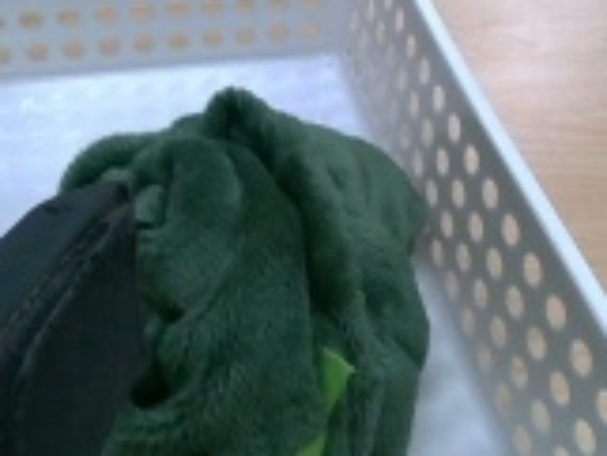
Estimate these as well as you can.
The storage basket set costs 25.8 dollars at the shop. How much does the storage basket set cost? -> The storage basket set costs 25.8 dollars.
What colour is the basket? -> The basket is white.
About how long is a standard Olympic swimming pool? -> A standard Olympic swimming pool is 50 metres long.
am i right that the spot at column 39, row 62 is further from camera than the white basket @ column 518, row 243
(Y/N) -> Y
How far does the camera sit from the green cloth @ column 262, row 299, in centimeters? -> 16.9 cm
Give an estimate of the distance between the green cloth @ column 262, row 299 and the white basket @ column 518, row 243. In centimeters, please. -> 8.8 cm
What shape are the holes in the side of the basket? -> Round or oval
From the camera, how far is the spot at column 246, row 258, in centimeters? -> 16.9 cm
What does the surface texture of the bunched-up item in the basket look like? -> Soft and fuzzy
